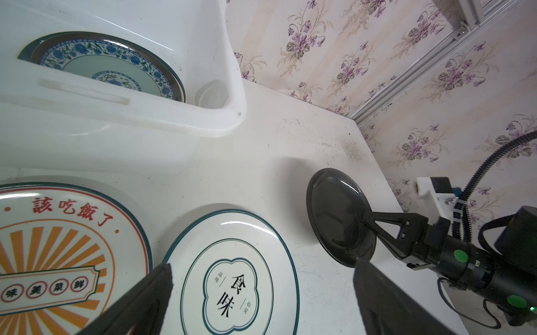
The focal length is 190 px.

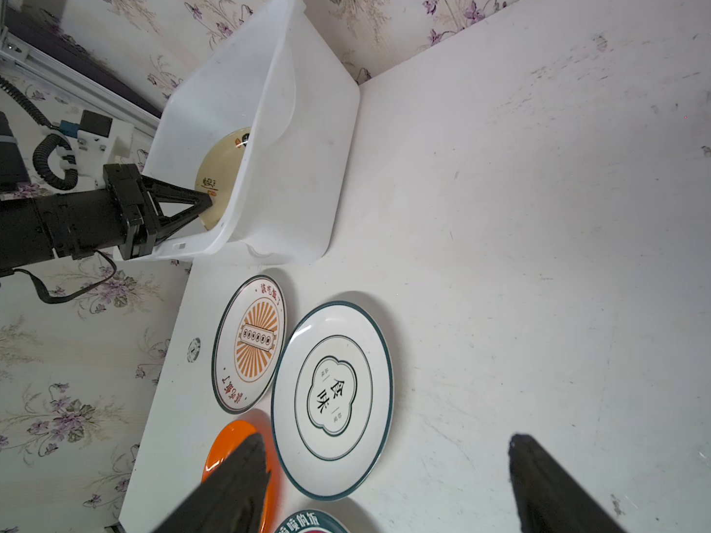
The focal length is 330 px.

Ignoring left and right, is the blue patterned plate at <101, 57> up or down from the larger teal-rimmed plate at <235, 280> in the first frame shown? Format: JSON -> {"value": "up"}
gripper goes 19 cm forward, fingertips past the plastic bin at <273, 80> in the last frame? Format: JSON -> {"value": false}
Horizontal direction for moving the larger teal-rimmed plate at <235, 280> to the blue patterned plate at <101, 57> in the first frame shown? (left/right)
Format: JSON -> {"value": "left"}
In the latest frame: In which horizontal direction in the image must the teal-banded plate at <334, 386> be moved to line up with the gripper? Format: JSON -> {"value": "right"}
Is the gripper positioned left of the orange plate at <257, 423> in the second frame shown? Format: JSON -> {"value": false}
